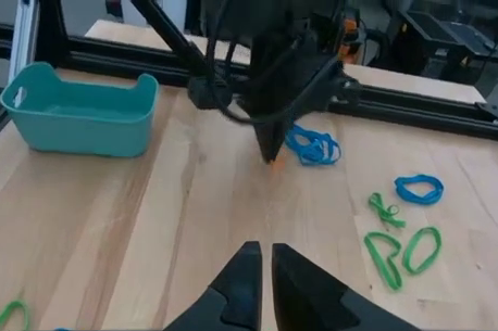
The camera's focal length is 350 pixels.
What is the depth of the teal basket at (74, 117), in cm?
34.5
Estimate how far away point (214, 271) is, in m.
0.323
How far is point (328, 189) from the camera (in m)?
0.424
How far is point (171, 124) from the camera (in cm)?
46.4
